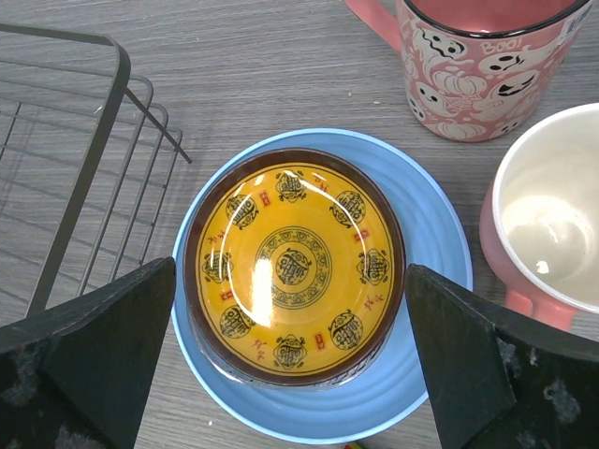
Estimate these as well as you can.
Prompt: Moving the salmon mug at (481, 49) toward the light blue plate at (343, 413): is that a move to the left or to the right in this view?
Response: Left.

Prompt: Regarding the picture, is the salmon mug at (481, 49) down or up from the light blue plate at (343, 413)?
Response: Up.

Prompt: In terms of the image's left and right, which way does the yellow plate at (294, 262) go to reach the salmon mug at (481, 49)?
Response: Right.

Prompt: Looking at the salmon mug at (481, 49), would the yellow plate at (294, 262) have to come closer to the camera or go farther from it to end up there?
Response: Closer.

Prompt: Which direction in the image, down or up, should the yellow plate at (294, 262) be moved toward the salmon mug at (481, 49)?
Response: Up.

